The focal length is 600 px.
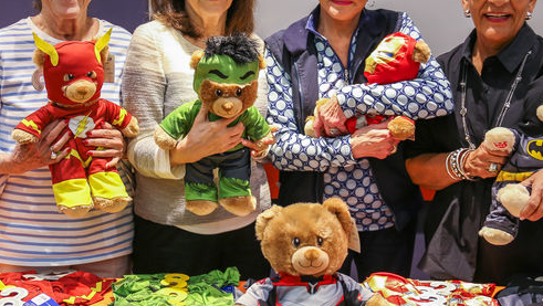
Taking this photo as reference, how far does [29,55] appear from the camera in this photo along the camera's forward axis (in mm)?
2051

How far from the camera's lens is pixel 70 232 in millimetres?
2090

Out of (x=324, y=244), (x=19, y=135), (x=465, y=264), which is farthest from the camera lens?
(x=465, y=264)

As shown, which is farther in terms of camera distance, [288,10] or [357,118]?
[288,10]

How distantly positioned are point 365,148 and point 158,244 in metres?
0.81

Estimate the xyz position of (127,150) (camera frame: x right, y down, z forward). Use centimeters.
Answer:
(-49, -1, 205)

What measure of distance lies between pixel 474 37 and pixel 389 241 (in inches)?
33.3

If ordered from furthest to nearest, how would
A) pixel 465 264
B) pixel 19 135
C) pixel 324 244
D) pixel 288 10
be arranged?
pixel 288 10
pixel 465 264
pixel 19 135
pixel 324 244

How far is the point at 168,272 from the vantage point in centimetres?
218

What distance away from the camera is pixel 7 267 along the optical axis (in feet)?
7.02

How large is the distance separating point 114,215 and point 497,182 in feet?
4.39

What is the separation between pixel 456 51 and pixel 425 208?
1.05 metres

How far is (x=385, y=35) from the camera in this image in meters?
2.21

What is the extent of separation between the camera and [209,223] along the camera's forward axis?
213 cm

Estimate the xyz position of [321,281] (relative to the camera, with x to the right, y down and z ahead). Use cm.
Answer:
(13, 33, 155)

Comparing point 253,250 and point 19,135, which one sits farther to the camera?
point 253,250

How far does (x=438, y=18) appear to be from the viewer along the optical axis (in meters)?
2.93

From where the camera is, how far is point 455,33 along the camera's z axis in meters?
2.94

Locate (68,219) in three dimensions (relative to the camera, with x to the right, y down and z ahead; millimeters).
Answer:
(-698, 227, 2085)

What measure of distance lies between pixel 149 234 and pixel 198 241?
182 mm

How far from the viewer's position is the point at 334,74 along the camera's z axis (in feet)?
7.22

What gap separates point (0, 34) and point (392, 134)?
1381 millimetres
